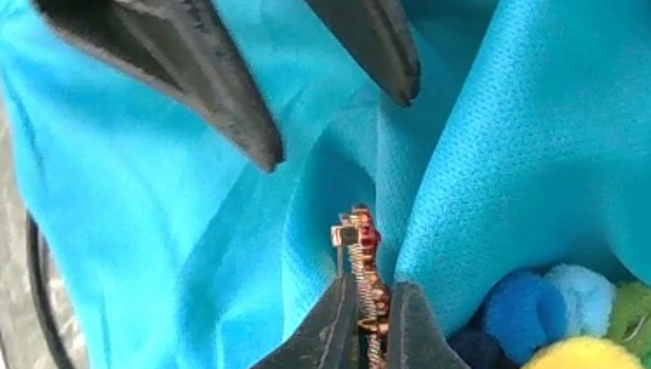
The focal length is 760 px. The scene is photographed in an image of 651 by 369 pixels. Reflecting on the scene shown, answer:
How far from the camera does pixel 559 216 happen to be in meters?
0.17

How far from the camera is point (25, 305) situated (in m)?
0.41

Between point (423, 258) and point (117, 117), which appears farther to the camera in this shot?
point (117, 117)

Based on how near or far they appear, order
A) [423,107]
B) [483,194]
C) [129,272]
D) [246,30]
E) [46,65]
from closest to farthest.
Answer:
[483,194]
[423,107]
[246,30]
[129,272]
[46,65]

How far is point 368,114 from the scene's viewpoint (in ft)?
0.71

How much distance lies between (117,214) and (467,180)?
0.749ft

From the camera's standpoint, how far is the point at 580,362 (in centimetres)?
16.1

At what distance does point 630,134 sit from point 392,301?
0.07 metres

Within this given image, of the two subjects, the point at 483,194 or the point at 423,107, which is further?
the point at 423,107

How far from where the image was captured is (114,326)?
1.101 feet

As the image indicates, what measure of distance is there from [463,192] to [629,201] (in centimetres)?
4.2

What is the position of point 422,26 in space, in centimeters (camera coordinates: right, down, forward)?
(3.1, -5.0, 24.0)

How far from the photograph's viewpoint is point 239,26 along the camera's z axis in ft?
0.95

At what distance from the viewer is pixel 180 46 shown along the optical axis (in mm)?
167

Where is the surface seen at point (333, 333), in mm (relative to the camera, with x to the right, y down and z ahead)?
(1, 22, 111)

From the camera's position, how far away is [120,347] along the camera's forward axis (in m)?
0.33

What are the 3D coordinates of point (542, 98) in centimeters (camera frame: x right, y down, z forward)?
(4.6, -1.8, 15.6)

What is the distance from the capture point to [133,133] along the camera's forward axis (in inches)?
13.22

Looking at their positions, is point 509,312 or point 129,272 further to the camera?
point 129,272

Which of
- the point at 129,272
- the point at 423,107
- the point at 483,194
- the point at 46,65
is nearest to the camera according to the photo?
the point at 483,194

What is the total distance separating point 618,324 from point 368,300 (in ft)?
0.25

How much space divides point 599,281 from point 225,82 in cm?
9.6

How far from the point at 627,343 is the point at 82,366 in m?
0.27
